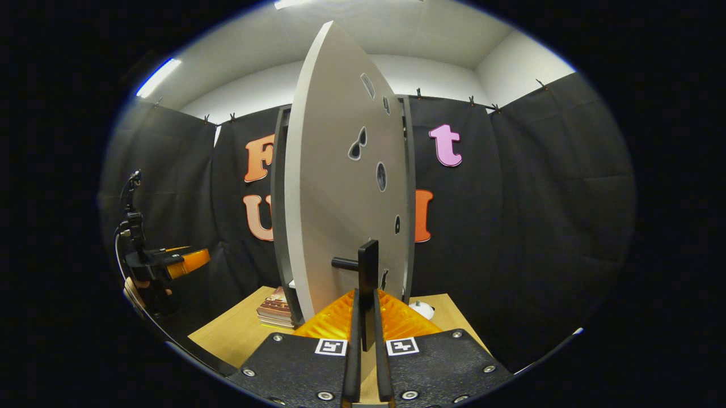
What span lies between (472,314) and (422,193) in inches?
18.31

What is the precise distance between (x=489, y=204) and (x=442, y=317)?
335mm

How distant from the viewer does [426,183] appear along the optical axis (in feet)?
1.36

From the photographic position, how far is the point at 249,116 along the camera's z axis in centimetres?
75.1

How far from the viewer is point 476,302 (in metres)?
0.40

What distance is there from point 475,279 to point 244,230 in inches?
36.58

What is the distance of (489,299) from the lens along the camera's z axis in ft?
1.22

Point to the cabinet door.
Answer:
(340, 187)

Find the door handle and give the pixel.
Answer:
(368, 271)

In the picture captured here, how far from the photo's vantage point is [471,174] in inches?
15.88

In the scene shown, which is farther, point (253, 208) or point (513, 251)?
point (253, 208)

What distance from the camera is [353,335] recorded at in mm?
73

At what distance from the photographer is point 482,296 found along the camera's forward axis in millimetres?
396

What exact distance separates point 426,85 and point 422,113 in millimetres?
646

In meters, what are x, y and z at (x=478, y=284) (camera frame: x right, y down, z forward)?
(0.327, 0.245, 0.401)

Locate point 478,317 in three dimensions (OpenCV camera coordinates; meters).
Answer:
(0.360, 0.386, 0.385)

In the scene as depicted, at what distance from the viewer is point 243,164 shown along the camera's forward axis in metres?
0.73

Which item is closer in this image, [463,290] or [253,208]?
[463,290]
